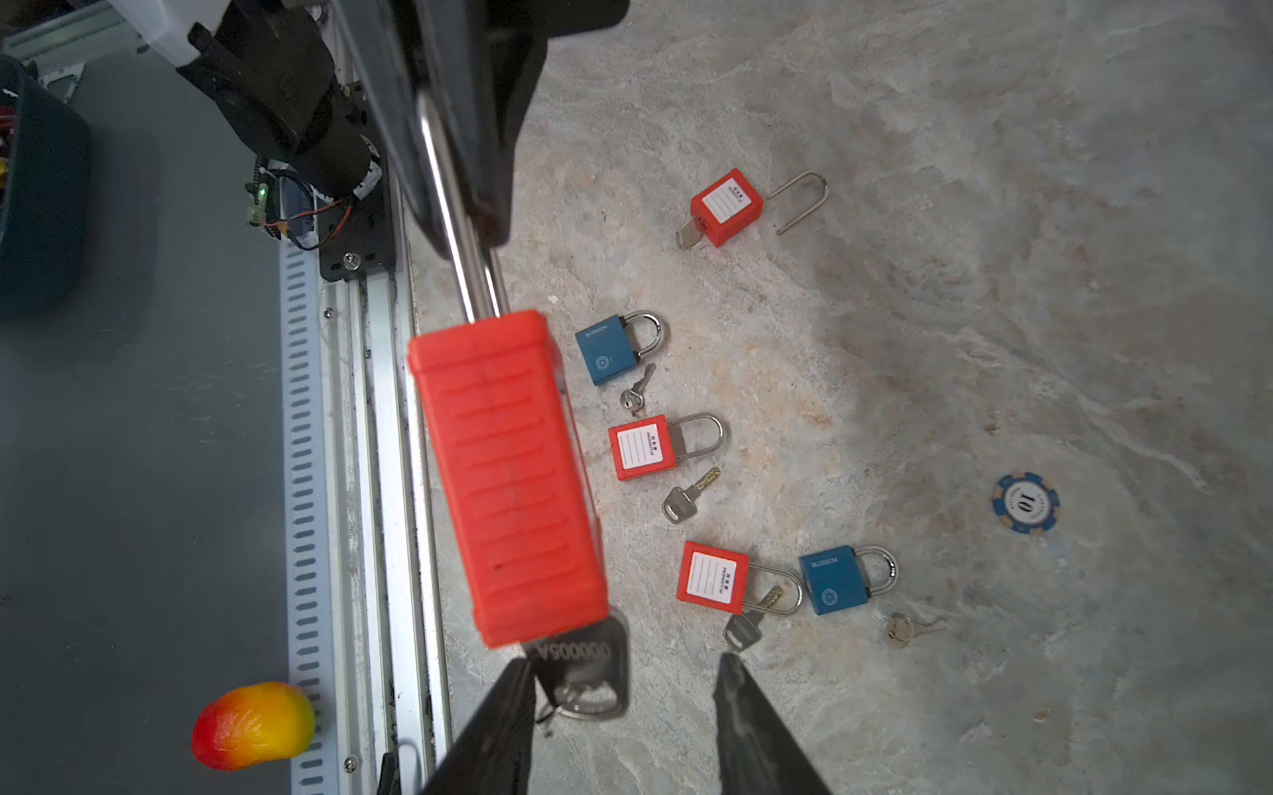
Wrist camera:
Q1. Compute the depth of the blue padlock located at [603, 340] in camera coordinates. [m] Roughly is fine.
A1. 0.36 m.

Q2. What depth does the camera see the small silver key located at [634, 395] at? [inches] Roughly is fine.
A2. 14 in.

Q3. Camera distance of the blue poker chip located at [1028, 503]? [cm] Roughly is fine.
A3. Somewhere near 31 cm.

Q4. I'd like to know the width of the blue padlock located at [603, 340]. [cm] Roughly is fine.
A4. Best guess: 4 cm.

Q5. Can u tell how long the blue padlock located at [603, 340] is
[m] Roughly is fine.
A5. My estimate is 0.07 m.

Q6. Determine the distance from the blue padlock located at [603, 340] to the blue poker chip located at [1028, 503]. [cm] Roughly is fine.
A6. Looks like 32 cm.

